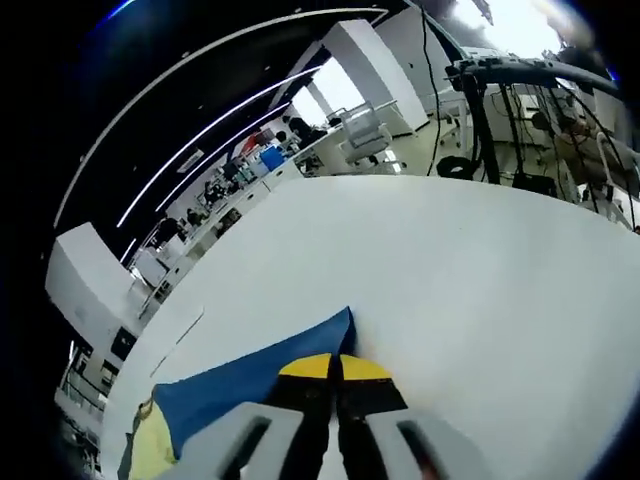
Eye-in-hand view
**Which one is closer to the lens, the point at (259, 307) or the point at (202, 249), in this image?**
the point at (259, 307)

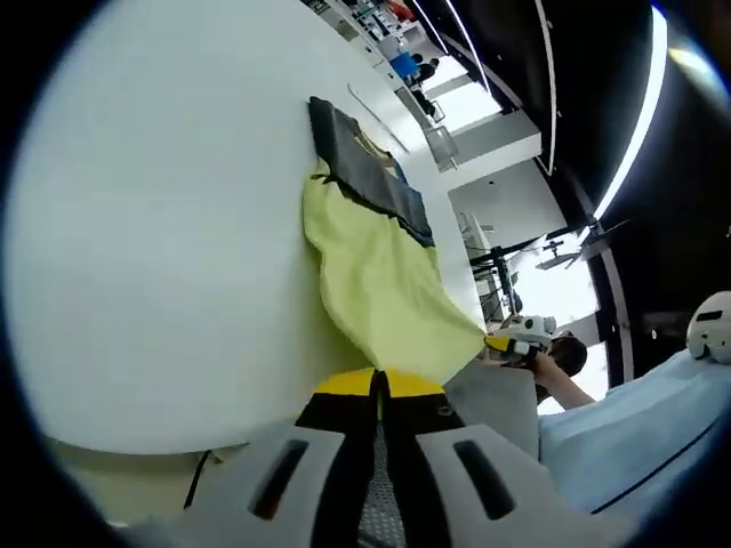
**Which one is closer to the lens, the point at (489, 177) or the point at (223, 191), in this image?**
the point at (223, 191)

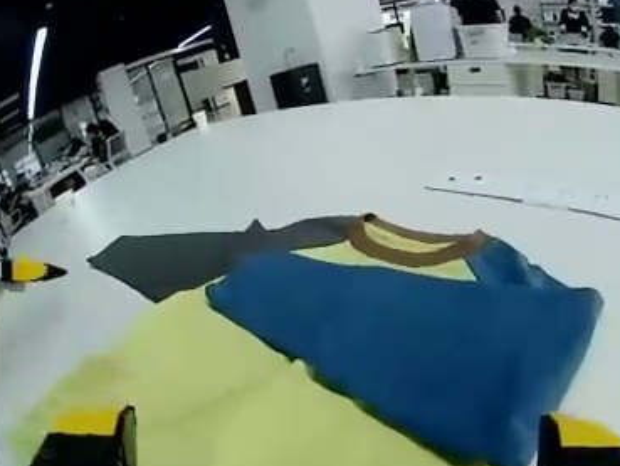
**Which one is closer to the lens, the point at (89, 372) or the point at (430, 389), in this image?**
the point at (430, 389)

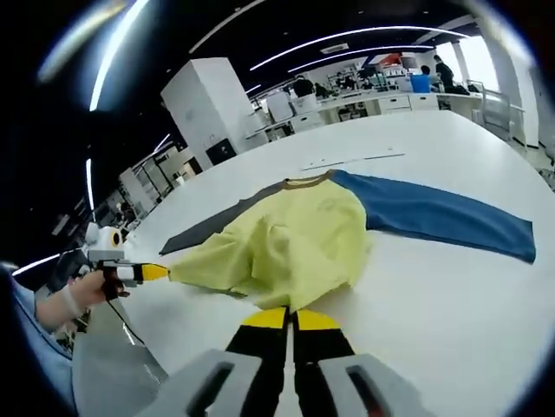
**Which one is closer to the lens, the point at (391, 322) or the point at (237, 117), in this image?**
the point at (391, 322)

